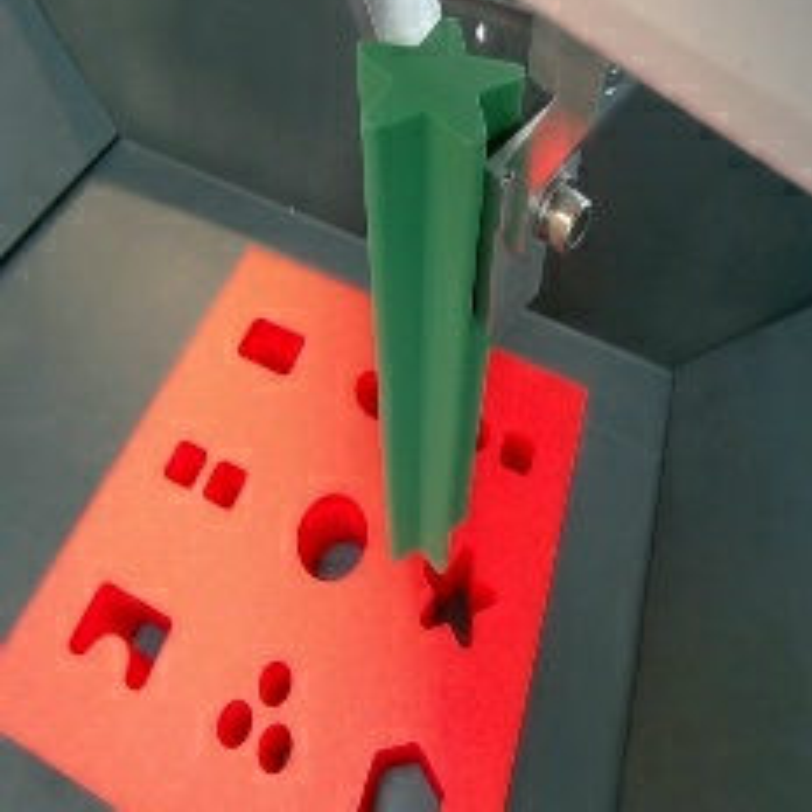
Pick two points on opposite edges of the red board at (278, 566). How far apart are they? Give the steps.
Real size ≈ 22.8 cm
Edge pixels: (104, 491), (531, 675)
Size in pixels = sqrt((531 - 104)^2 + (675 - 491)^2) = 465 px
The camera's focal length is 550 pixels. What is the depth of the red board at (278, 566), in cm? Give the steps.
Distance from the camera = focal length * real size / size in pixels = 550 * 22.8 / 465 = 27.0 cm
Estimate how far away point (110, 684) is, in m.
0.24
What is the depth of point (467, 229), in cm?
11.6
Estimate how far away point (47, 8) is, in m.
0.45
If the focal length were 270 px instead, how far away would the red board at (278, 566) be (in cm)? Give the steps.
Distance from the camera = focal length * real size / size in pixels = 270 * 22.8 / 465 = 13.2 cm
